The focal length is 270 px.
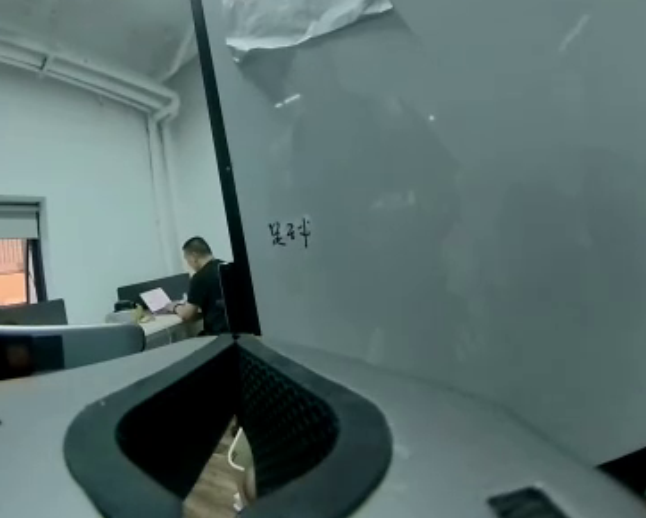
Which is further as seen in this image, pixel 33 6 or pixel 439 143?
pixel 33 6

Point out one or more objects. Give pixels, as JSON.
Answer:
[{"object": "whiteboard", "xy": [521, 150]}]

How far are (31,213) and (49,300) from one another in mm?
709

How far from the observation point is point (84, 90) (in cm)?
150.6

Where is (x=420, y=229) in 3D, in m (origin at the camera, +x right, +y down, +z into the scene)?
(0.089, -0.025, 0.253)

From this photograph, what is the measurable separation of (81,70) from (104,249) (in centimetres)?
158.9

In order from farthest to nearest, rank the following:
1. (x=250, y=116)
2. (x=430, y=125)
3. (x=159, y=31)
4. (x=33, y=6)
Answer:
(x=159, y=31)
(x=33, y=6)
(x=250, y=116)
(x=430, y=125)

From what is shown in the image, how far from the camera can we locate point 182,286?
2300 mm

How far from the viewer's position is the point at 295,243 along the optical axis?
0.945 feet

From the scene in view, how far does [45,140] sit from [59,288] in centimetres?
122.2

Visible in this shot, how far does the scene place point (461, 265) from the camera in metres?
0.248

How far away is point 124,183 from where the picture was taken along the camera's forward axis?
1.924 metres

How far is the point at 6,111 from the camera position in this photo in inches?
35.68

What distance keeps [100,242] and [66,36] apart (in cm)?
211.0

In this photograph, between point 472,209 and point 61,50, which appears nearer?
point 472,209

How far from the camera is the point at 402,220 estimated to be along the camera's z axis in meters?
0.256

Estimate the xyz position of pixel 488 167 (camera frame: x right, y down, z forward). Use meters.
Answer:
(0.150, -0.074, 0.228)

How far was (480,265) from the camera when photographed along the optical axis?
243mm
